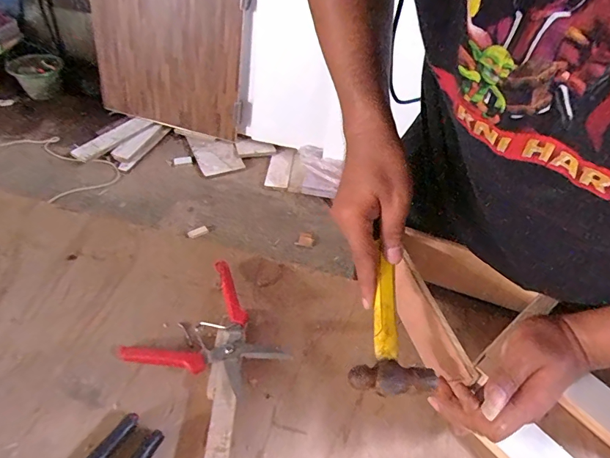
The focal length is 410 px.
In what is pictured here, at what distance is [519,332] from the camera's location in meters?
0.37

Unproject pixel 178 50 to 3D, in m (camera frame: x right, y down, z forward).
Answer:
(-0.464, -0.655, 1.504)

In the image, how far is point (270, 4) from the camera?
1.58 meters

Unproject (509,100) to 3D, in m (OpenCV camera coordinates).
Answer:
(0.126, -0.079, 0.253)

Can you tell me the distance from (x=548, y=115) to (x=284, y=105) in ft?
5.26

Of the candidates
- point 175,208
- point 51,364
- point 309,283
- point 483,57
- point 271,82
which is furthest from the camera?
point 271,82

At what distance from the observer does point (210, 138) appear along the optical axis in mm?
1804

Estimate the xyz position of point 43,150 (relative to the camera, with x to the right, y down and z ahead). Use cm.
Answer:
(-107.4, -32.4, 168.3)

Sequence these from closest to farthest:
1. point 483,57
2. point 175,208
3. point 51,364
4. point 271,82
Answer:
1. point 483,57
2. point 51,364
3. point 175,208
4. point 271,82

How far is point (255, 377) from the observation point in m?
0.44

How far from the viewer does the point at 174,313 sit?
48.5 cm

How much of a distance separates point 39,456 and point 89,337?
0.382ft

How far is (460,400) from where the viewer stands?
0.36 m

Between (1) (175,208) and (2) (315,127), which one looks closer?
(1) (175,208)

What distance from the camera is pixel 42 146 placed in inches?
68.13

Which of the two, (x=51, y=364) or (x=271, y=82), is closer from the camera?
(x=51, y=364)

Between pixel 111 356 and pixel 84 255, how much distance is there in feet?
0.51

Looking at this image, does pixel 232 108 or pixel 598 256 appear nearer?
pixel 598 256

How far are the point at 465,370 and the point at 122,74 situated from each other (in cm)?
167.4

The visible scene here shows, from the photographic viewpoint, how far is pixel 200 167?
5.544ft

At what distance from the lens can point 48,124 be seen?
7.271 ft

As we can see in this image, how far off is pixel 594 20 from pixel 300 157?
61.64 inches

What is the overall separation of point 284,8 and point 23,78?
4.243ft
